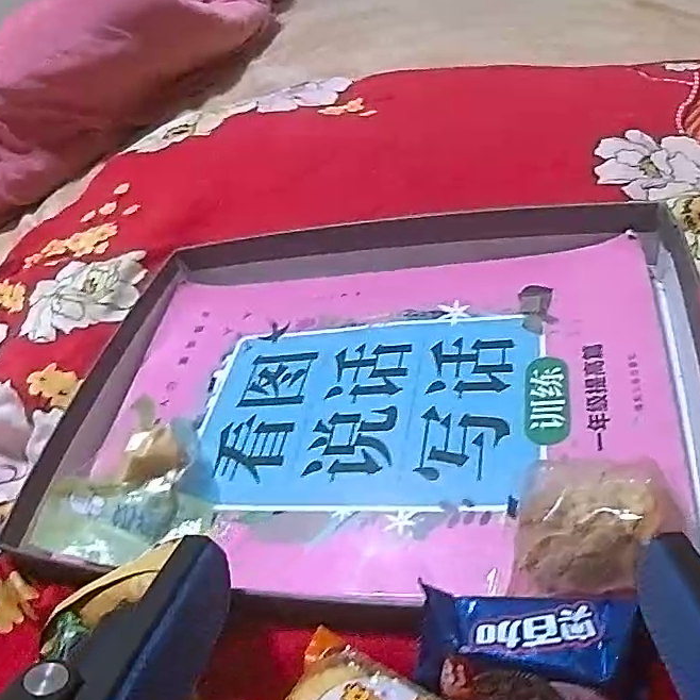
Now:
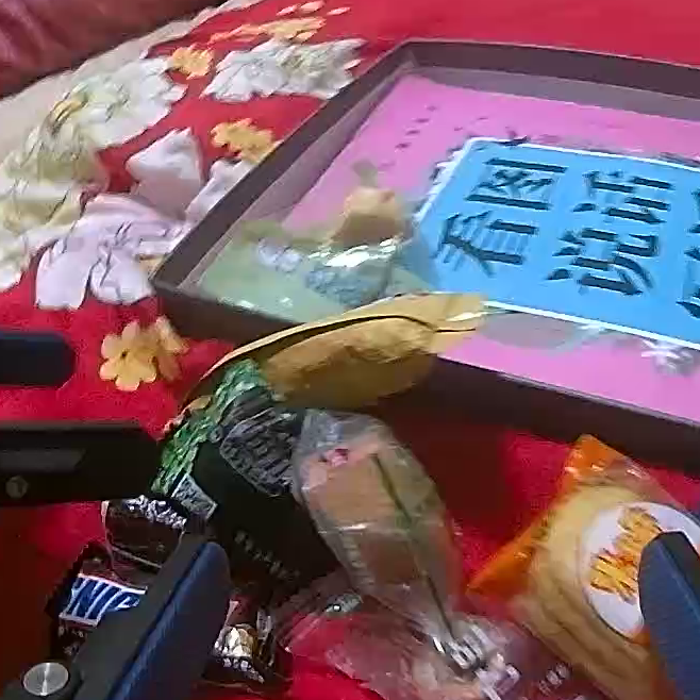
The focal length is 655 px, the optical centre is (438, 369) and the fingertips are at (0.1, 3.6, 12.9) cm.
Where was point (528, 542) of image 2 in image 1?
out of view
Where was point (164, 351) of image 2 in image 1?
[21, 599]
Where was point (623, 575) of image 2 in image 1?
out of view
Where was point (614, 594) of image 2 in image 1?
out of view
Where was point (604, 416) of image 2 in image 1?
[329, 609]
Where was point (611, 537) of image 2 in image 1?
out of view
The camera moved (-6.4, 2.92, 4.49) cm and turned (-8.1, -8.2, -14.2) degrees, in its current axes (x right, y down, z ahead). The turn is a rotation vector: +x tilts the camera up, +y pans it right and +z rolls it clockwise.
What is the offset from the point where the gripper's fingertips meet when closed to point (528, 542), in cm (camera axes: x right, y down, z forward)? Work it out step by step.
Match in image 1: out of view, so can't triangulate
Depth by eye ≈ 14.1 cm
Right of the camera = (x - centre x) × depth / focal length = (528 - 438) × 14.1 / 655 = 1.9 cm
Down from the camera = (y - centre y) × depth / focal length = (542 - 369) × 14.1 / 655 = 3.7 cm
From the fingertips = (right, down, depth) - fingertips = (1.9, 3.7, 14.1) - (0.1, 3.6, 12.9) = (1.8, 0.1, 1.2) cm
Between the fingers? maybe
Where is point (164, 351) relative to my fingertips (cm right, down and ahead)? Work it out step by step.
Match in image 1: (21, 599)
Lens distortion: too large to triangulate
Depth by eye ≈ 22.1 cm
Right of the camera ≈ -9.9 cm
Down from the camera ≈ -0.6 cm
From the fingertips = (right, down, depth) - fingertips = (-9.9, -0.6, 22.1) - (0.1, 3.6, 12.9) = (-10.0, -4.2, 9.2) cm
Between the fingers? no
